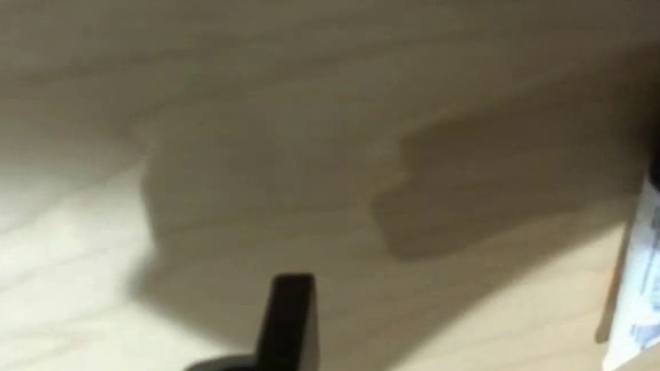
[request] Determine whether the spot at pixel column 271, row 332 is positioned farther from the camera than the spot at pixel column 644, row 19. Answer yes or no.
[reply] No
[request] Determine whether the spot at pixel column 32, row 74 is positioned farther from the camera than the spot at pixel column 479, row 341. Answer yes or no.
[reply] No
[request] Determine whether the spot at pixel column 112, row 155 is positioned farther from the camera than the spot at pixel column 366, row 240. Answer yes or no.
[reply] No
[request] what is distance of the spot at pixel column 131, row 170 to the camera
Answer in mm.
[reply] 161 mm
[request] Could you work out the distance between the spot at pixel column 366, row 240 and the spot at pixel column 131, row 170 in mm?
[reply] 54 mm
